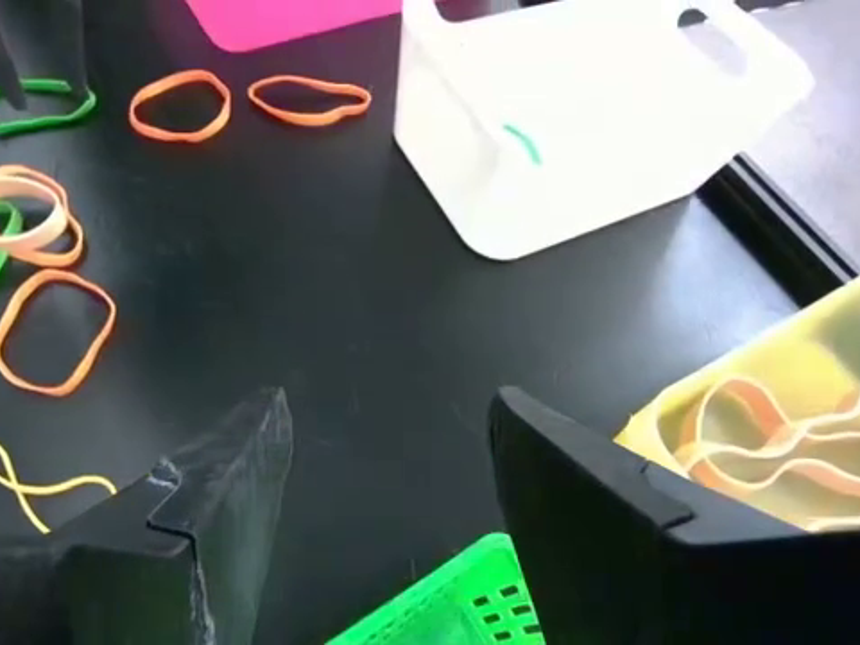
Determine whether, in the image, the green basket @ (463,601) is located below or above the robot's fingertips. below
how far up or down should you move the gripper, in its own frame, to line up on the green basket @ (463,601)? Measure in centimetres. 12.9 cm down
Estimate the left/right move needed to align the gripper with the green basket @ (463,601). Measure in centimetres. 3.6 cm right
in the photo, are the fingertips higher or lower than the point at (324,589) higher
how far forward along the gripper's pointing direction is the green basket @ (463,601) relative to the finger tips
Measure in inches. 3.1 in
